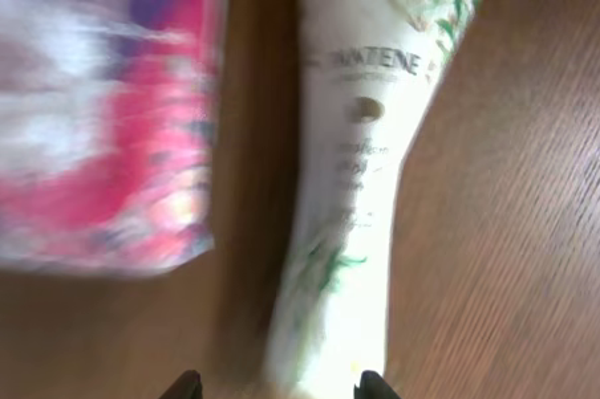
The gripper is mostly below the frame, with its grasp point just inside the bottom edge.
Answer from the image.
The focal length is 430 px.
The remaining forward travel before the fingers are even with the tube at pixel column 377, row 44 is 7.3 cm.
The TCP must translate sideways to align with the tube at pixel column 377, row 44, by 3.2 cm to the right.
